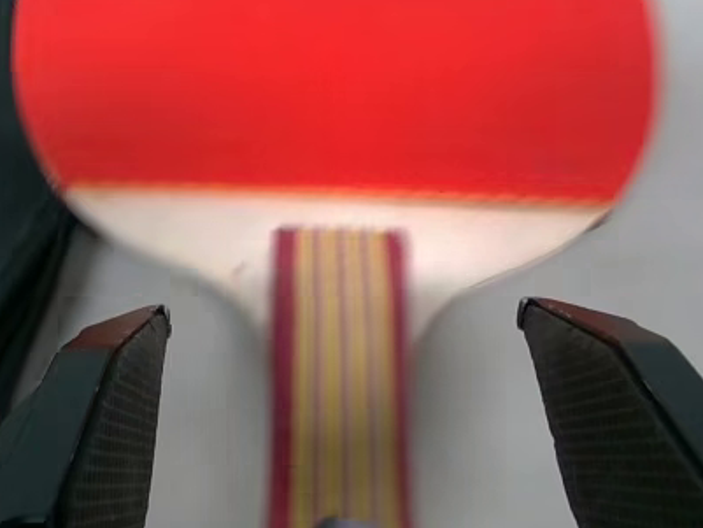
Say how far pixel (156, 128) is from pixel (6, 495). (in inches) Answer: 3.5 inches
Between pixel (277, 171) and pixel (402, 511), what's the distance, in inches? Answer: 2.6 inches
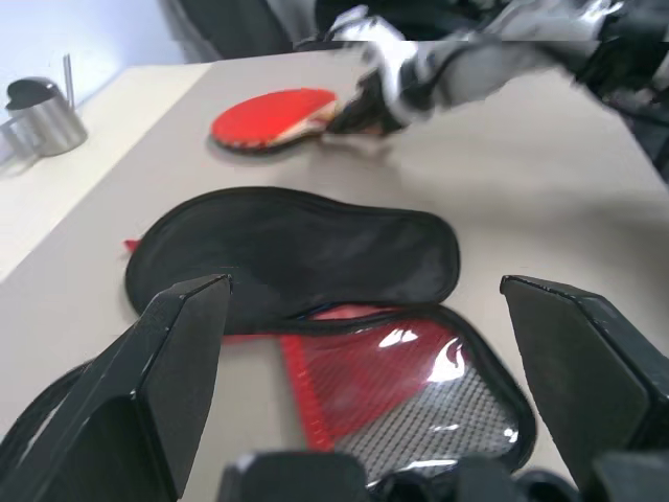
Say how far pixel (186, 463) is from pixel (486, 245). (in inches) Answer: 12.1 inches
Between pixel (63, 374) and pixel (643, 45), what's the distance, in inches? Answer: 18.7 inches
